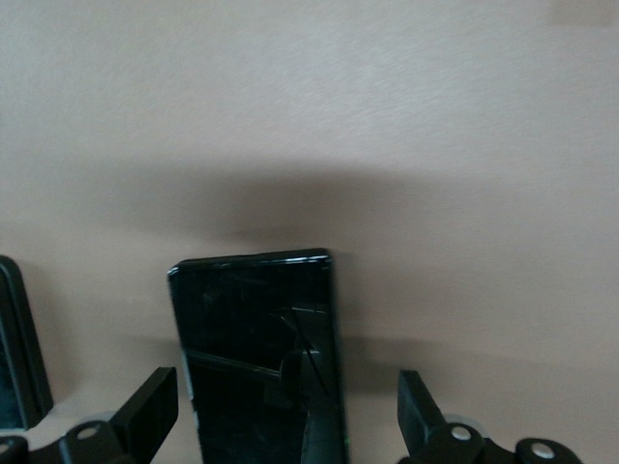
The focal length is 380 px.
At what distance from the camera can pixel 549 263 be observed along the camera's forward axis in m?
0.155

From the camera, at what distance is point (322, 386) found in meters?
0.152

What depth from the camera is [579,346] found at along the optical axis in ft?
0.536

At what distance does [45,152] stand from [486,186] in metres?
0.179

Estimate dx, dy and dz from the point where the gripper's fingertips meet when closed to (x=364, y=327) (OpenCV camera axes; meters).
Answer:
(0.033, -0.022, 0.002)

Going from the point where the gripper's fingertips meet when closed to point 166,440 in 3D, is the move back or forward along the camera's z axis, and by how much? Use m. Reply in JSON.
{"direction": "forward", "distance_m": 0.021}

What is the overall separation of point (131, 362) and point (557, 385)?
197mm

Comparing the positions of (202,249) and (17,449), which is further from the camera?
(202,249)

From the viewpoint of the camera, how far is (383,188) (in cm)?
15.0

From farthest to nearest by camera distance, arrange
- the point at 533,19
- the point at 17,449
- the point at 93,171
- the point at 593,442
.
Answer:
the point at 593,442 → the point at 93,171 → the point at 533,19 → the point at 17,449

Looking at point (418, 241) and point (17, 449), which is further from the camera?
point (418, 241)

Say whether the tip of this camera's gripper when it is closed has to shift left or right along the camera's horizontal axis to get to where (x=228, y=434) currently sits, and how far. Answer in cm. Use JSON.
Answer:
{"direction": "left", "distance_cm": 2.6}

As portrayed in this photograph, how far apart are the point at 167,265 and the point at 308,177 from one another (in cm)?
7.2

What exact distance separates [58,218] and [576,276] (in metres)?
0.221

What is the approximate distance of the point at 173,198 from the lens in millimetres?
155

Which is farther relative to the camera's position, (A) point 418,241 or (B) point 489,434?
(B) point 489,434

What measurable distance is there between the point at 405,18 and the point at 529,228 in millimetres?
95

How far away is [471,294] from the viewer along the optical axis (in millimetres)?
160

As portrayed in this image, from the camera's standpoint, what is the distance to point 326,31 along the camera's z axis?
137 millimetres

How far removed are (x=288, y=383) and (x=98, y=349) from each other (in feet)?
0.309

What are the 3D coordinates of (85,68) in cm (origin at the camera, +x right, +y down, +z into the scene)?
(-8.8, -6.5, 14.4)

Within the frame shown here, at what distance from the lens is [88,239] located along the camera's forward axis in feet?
0.530

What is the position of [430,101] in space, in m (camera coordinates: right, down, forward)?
(0.045, -0.051, 0.141)

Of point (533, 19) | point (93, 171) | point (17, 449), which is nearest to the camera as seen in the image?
point (17, 449)

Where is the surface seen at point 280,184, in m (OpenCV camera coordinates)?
(-0.013, -0.021, 0.152)

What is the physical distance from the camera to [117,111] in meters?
0.147

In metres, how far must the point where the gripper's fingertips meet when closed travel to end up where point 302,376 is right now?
0.015
